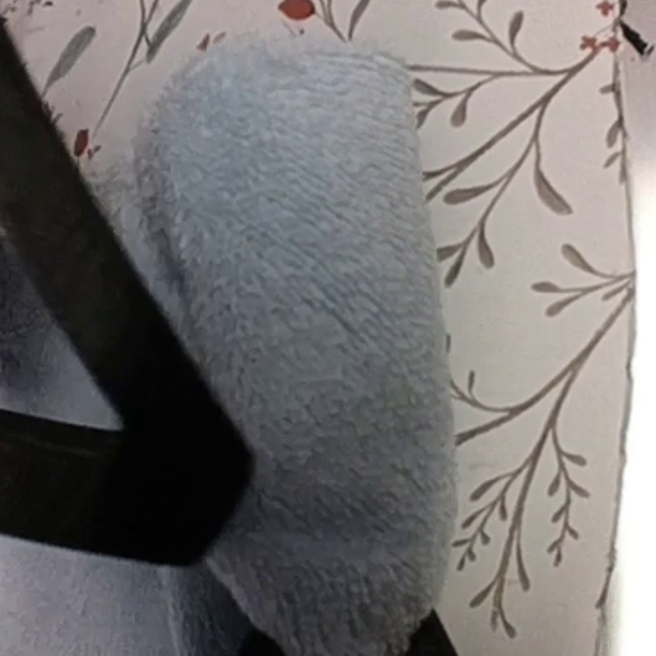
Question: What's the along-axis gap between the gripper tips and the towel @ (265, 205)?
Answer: Still 1.4 in.

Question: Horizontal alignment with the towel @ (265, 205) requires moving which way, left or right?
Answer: I'm going with left.

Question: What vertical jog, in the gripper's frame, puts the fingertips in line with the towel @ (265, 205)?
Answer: Move the gripper 2.4 in up.

